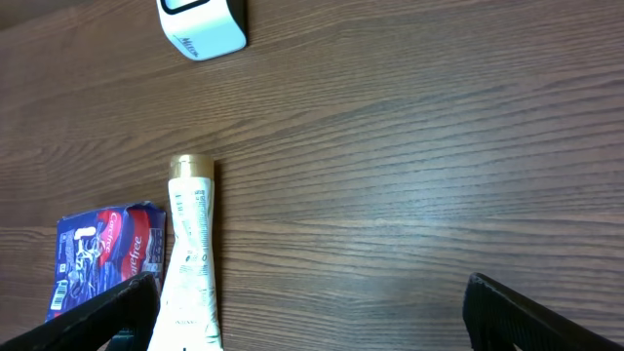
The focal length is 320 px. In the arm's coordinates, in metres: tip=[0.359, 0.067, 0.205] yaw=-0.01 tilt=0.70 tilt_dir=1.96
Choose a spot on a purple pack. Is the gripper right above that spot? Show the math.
Purple pack: pixel (111, 237)
Going straight down, the gripper lands at: (381, 255)
Gap right in the image ≈ -0.270 m
Gap up in the image ≈ 0.015 m
Image right, in the arm's axes = (cos(yaw), sin(yaw)) = (cos(-0.01), sin(-0.01)) = (1.000, -0.010)
Image up, in the arm's axes = (-sin(yaw), cos(yaw)) = (0.010, 1.000)
Move = gap right · image right + gap up · image up = -0.270 · (1.000, -0.010) + 0.015 · (0.010, 1.000) = (-0.270, 0.018) m
New position = tip + move = (0.359, 0.067) + (-0.270, 0.018) = (0.089, 0.085) m
Distance to move = √((-0.270)² + 0.018²) = 0.271 m
Lined up (within 0.02 m)? 0.271 ≥ 0.02, so no
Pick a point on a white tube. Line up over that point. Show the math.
White tube: pixel (187, 322)
Going straight down, the gripper lands at: (381, 255)
Gap right in the image ≈ -0.186 m
Gap up in the image ≈ -0.066 m
Image right, in the arm's axes = (cos(yaw), sin(yaw)) = (cos(-0.01), sin(-0.01)) = (1.000, -0.010)
Image up, in the arm's axes = (-sin(yaw), cos(yaw)) = (0.010, 1.000)
Move = gap right · image right + gap up · image up = -0.186 · (1.000, -0.010) + (-0.066) · (0.010, 1.000) = (-0.187, -0.064) m
New position = tip + move = (0.359, 0.067) + (-0.187, -0.064) = (0.172, 0.003) m
Distance to move = √((-0.187)² + (-0.064)²) = 0.198 m
Already lined up (within 0.02 m)? 0.198 ≥ 0.02, so no
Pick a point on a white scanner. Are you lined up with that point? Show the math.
White scanner: pixel (202, 23)
Going straight down, the gripper lands at: (381, 255)
Gap right in the image ≈ -0.182 m
Gap up in the image ≈ 0.251 m
Image right, in the arm's axes = (cos(yaw), sin(yaw)) = (cos(-0.01), sin(-0.01)) = (1.000, -0.010)
Image up, in the arm's axes = (-sin(yaw), cos(yaw)) = (0.010, 1.000)
Move = gap right · image right + gap up · image up = -0.182 · (1.000, -0.010) + 0.251 · (0.010, 1.000) = (-0.179, 0.253) m
New position = tip + move = (0.359, 0.067) + (-0.179, 0.253) = (0.180, 0.320) m
Distance to move = √((-0.179)² + 0.253²) = 0.310 m
Lined up (within 0.02 m)? 0.310 ≥ 0.02, so no
